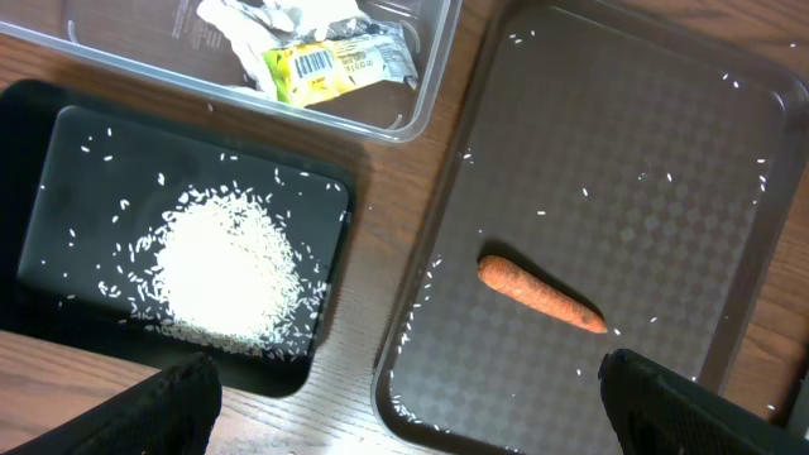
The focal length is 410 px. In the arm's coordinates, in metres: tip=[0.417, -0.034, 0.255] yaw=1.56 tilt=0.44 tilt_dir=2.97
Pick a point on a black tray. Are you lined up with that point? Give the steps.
Black tray: pixel (66, 187)
Spot straight below the gripper: (383, 259)
Offset right in the picture ≈ -0.264 m
Offset up in the picture ≈ 0.058 m
Picture right, in the arm's axes = (cos(yaw), sin(yaw)) = (cos(1.56), sin(1.56)) = (0.011, 1.000)
Picture up, in the arm's axes = (-sin(yaw), cos(yaw)) = (-1.000, 0.011)
Move = offset right * picture right + offset up * picture up = -0.264 * (0.011, 1.000) + 0.058 * (-1.000, 0.011) = (-0.061, -0.263) m
Target = tip + move = (0.417, -0.034) + (-0.061, -0.263) = (0.356, -0.297) m
Distance to move = sqrt((-0.061)^2 + (-0.263)^2) = 0.270 m
Lined up (within 0.02 m)? 0.270 >= 0.02, so no
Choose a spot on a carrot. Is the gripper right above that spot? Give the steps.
Carrot: pixel (503, 277)
Spot straight below the gripper: (383, 259)
Offset right in the picture ≈ 0.096 m
Offset up in the picture ≈ -0.012 m
Picture right, in the arm's axes = (cos(yaw), sin(yaw)) = (cos(1.56), sin(1.56)) = (0.011, 1.000)
Picture up, in the arm's axes = (-sin(yaw), cos(yaw)) = (-1.000, 0.011)
Move = offset right * picture right + offset up * picture up = 0.096 * (0.011, 1.000) + (-0.012) * (-1.000, 0.011) = (0.013, 0.096) m
Target = tip + move = (0.417, -0.034) + (0.013, 0.096) = (0.430, 0.062) m
Distance to move = sqrt(0.013^2 + 0.096^2) = 0.097 m
Lined up (within 0.02 m)? 0.097 >= 0.02, so no
